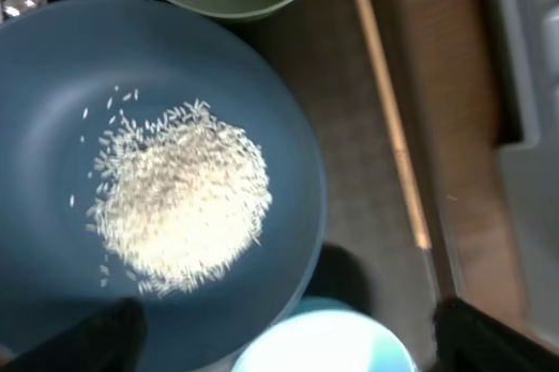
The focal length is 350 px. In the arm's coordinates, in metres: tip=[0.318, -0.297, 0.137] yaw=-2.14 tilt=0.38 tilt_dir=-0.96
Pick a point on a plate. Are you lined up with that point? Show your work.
Plate: pixel (8, 215)
Where the gripper would land: (256, 221)
Gap right in the picture ≈ -0.151 m
Gap up in the picture ≈ 0.006 m
Picture right, in the arm's axes = (cos(yaw), sin(yaw)) = (cos(-2.14), sin(-2.14)) = (-0.539, -0.842)
Picture up, in the arm's axes = (-sin(yaw), cos(yaw)) = (0.842, -0.539)
Move = gap right · picture right + gap up · picture up = -0.151 · (-0.539, -0.842) + 0.006 · (0.842, -0.539) = (0.086, 0.124) m
Target = tip + move = (0.318, -0.297) + (0.086, 0.124) = (0.404, -0.173) m
Length of the move = √(0.086² + 0.124²) = 0.151 m
Lined up (within 0.02 m)? 0.151 ≥ 0.02, so no
